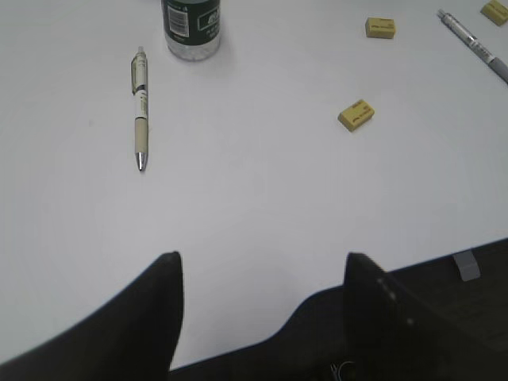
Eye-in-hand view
The straight-line distance between the gripper tips and the white click pen @ <139, 110> is 30.3cm.
